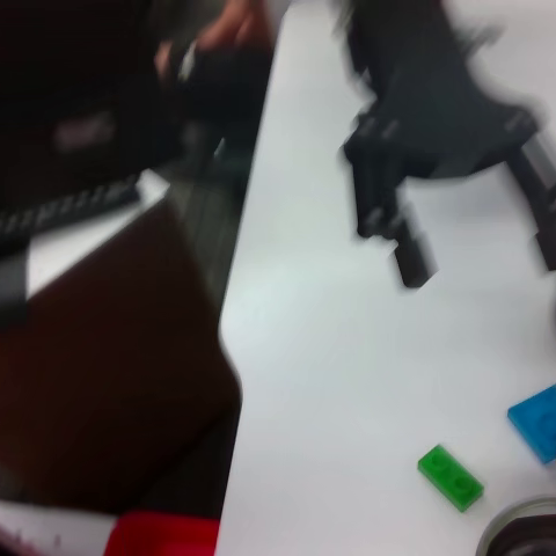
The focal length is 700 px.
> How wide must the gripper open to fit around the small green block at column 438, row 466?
about 0.017 m
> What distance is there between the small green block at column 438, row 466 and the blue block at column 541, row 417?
about 0.061 m
